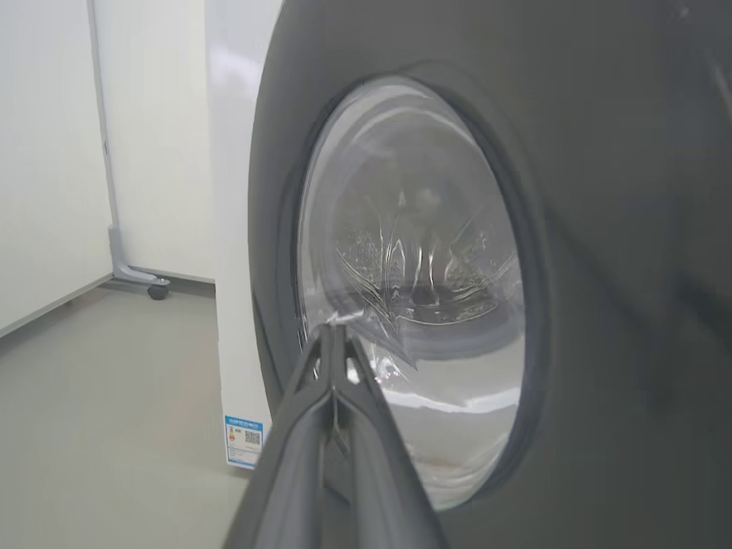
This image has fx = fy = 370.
<question>Quick one: the spot at (246, 101) nearer the lens than the spot at (79, 158)? (Y/N)</question>
<answer>Y.</answer>
<question>how far away is the spot at (124, 187) from the camera in this shot
Use centimetres. Roughly is fine.</question>
<answer>106 cm.</answer>
<question>How far is it from the spot at (79, 158) over to the spot at (246, 101) (centimetres)? Roughly is fine.</question>
<answer>85 cm.</answer>
<question>does the camera sit more than 50 cm from the spot at (194, 81)
(Y/N)</question>
<answer>Y.</answer>
<question>Tell me the distance between the spot at (124, 187) and the spot at (62, 422). Use centimetres. Roughly is fine.</question>
<answer>69 cm.</answer>
<question>what is distance of the spot at (87, 467) to the camera
Use centimetres. Roughly is fine.</question>
<answer>59 cm.</answer>
<question>Quick one: depth of the spot at (117, 210) (centimetres)? Roughly is fine.</question>
<answer>109 cm.</answer>
<question>Find the distance between the spot at (62, 422) and the camera. Use centimetres. Roughly is fine.</question>
<answer>66 cm.</answer>
